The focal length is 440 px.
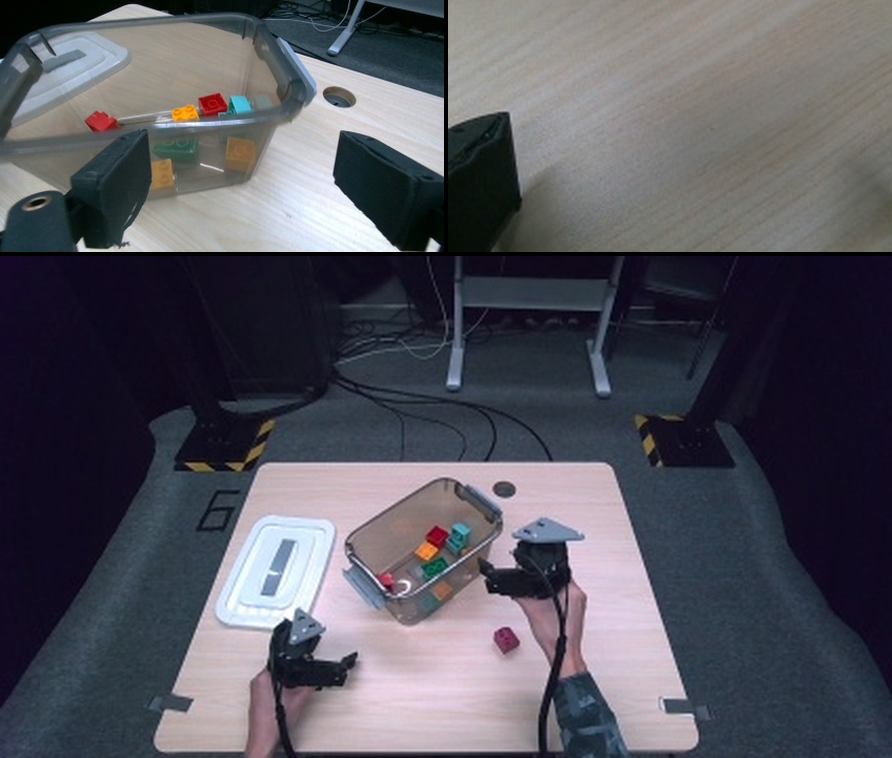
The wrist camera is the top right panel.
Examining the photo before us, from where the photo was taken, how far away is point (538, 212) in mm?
104

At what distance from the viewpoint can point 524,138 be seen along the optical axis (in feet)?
0.366

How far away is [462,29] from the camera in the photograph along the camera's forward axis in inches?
4.97

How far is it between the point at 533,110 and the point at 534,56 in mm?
17

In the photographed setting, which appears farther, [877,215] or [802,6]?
[802,6]

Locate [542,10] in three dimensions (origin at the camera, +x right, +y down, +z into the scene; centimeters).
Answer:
(-3.8, -3.4, 12.8)

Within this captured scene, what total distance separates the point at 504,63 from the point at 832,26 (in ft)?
0.308

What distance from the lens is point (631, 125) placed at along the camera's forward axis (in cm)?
11.2

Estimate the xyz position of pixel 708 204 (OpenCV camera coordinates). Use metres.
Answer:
(0.009, 0.019, 0.104)

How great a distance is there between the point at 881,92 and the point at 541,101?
3.57 inches

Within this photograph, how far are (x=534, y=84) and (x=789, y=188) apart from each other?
0.072 metres

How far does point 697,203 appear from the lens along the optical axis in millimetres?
104

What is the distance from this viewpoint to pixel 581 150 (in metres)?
0.110

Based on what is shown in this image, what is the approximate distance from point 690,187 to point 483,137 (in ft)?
0.161

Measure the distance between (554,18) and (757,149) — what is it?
0.227ft

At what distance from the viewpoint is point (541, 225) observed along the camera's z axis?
0.337 feet

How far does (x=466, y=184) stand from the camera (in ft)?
0.233

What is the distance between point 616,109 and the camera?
11.5cm

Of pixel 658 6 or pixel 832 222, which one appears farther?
pixel 658 6

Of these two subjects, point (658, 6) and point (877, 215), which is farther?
point (658, 6)

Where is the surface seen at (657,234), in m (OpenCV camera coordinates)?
(-0.003, 0.025, 0.101)
